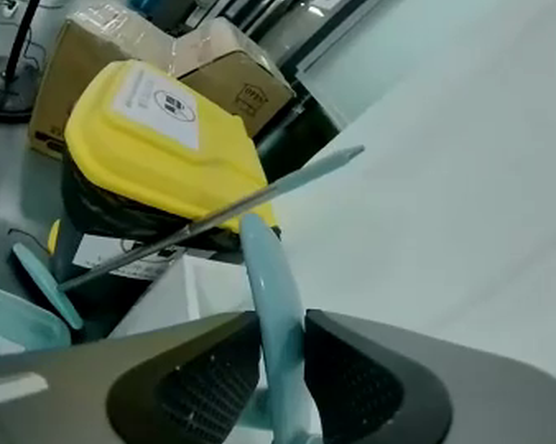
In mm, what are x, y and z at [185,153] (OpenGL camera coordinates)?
(-143, 103, -358)

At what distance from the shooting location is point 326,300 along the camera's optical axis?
0.39 meters

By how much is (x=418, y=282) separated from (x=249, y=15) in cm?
275.2

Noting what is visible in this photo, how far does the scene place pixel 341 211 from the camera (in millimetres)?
405

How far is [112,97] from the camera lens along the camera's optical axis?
0.30m

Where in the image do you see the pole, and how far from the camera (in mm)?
(231, 212), 336 mm

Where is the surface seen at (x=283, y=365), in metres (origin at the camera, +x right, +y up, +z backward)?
(0.002, -0.067, -0.108)

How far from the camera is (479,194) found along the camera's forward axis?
26.7cm

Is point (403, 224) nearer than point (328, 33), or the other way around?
point (403, 224)

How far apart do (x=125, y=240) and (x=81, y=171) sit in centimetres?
15.1

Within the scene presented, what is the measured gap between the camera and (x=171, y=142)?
346 millimetres

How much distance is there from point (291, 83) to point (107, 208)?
1.18m

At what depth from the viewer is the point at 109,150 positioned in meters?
0.27

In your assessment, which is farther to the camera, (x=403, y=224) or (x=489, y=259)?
(x=403, y=224)

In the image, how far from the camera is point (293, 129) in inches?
51.48

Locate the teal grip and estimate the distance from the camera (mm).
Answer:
[272, 296], 113 mm

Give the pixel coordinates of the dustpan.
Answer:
(2,318)

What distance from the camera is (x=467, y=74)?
0.935 feet

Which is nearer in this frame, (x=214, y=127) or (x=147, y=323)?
(x=147, y=323)

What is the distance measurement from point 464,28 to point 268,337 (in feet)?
1.75
